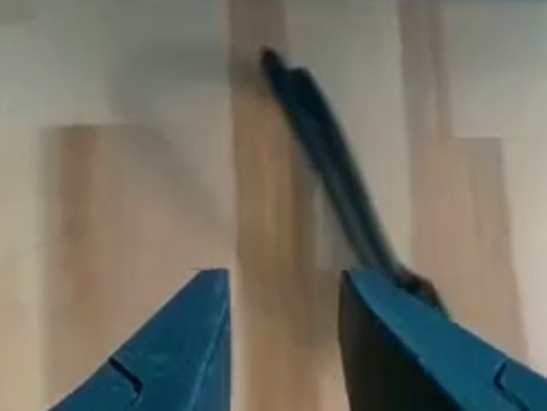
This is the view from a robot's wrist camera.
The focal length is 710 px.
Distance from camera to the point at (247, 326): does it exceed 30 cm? nope
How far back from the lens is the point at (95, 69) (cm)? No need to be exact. 16
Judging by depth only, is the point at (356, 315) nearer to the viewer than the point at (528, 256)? yep
